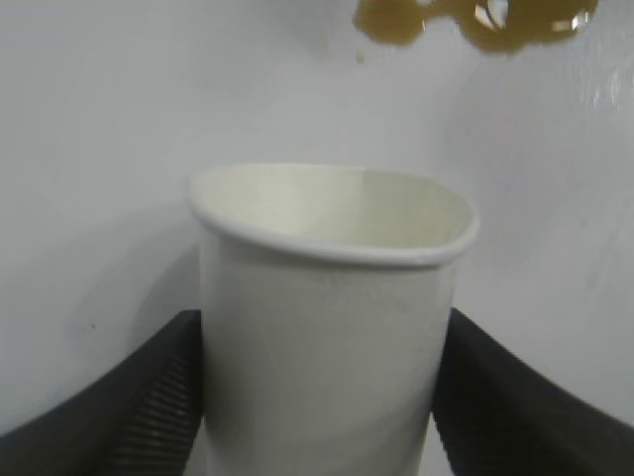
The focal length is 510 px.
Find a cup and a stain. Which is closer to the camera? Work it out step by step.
Cup: at (329, 262), depth ≈ 8.2 cm
Stain: at (496, 25), depth ≈ 18.6 cm
Compare the depths: 8.2 < 18.6
Closer to the camera: cup
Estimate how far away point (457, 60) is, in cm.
18.7
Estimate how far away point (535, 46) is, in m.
0.186
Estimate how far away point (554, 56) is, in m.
0.186
